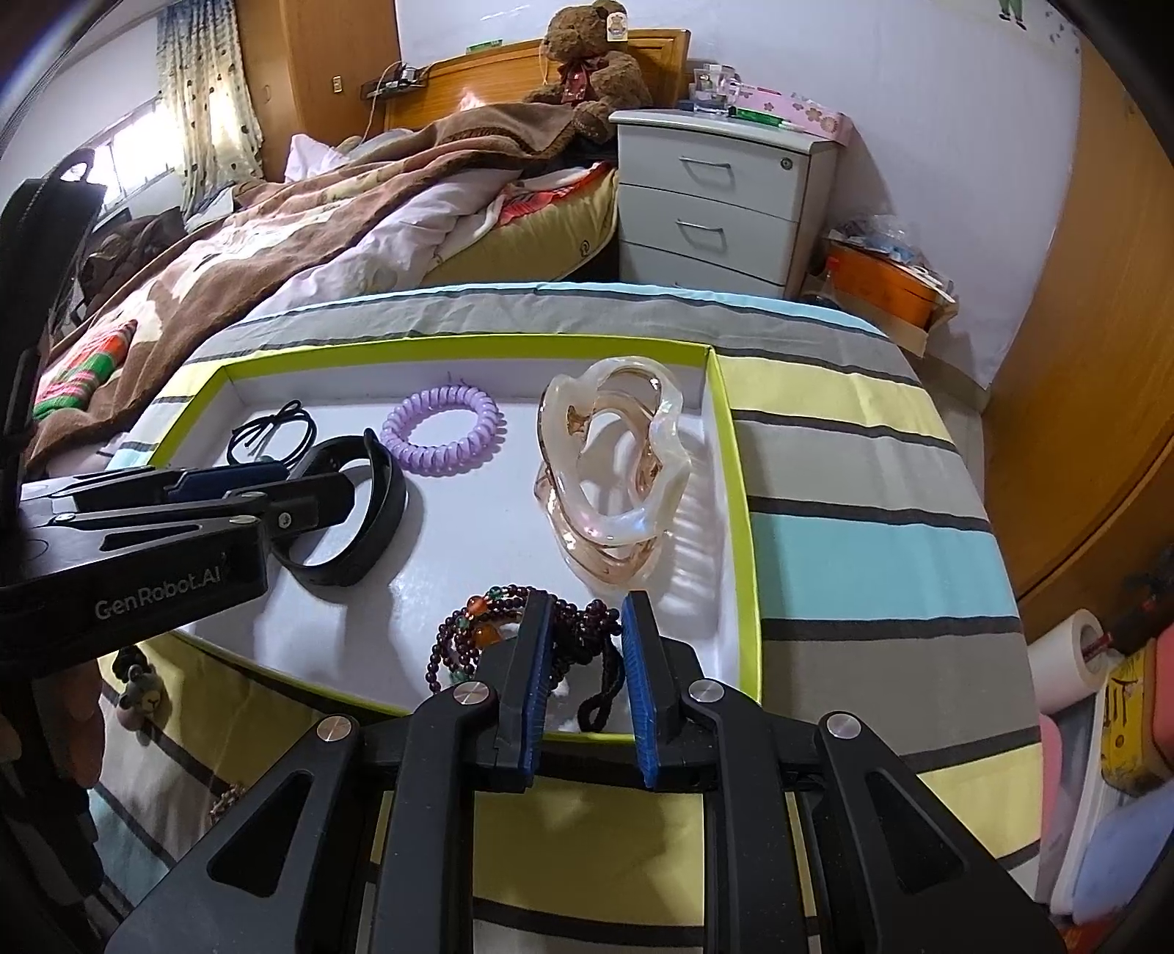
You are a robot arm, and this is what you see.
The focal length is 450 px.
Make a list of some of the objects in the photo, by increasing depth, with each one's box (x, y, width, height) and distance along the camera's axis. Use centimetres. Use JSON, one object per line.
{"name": "white box with green rim", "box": [130, 334, 631, 404], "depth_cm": 13.4}
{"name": "purple spiral hair tie", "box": [381, 385, 120, 91], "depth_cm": 17.6}
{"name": "black hair tie", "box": [226, 399, 91, 69], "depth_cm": 20.1}
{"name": "gray drawer cabinet", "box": [612, 110, 227, 187], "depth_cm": 70.5}
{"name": "orange box", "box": [828, 244, 109, 85], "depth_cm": 77.7}

